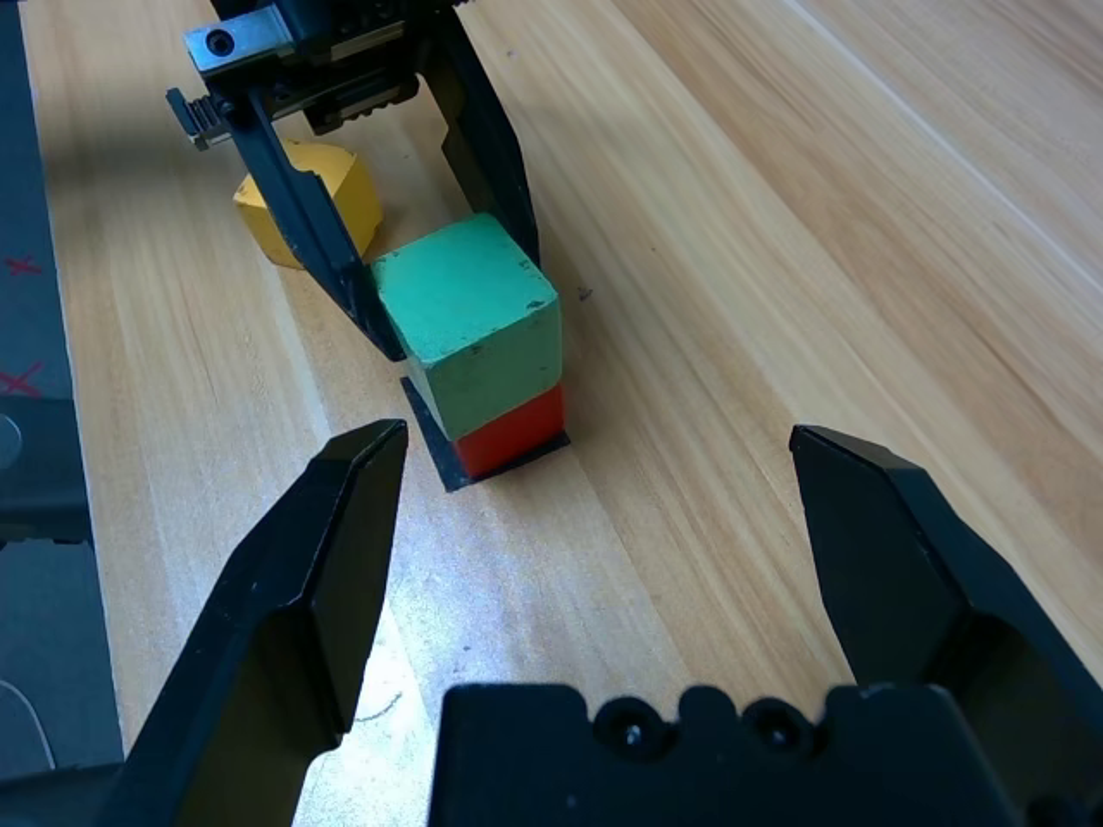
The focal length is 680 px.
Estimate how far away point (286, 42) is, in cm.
17.3
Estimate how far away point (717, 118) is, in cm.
33.9
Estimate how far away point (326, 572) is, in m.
0.085
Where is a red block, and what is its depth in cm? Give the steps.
Pixel: (514, 431)
Opposite edges: (462, 464), (564, 407)
Span in pixels = sqrt((564 - 462)**2 + (464 - 407)**2) = 117 px
Actual span ~ 4.1 cm
Depth = focal length * actual span / span in pixels = 680 * 4.1 / 117 = 23.8 cm
